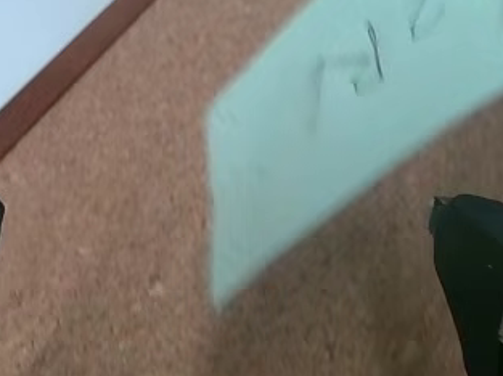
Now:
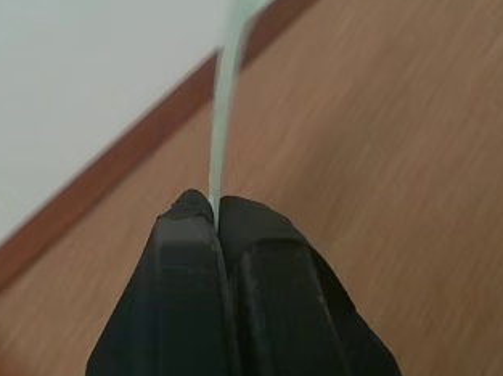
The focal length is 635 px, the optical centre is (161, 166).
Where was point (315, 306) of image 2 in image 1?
on the gripper
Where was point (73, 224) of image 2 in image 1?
out of view
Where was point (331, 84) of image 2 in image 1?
out of view
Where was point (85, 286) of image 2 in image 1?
out of view
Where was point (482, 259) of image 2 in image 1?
out of view
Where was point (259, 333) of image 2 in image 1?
on the gripper
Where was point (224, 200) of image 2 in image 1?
on the gripper
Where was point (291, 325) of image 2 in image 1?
on the gripper
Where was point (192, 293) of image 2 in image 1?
on the gripper
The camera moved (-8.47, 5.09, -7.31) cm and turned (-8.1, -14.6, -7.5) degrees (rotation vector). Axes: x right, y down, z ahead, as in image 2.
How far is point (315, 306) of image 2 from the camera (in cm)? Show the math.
In image 1: it moves with the camera, so can't triangulate
Depth ≈ 6.8 cm
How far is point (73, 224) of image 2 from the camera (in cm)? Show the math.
In image 1: out of view, so can't triangulate
Depth ≈ 24.1 cm
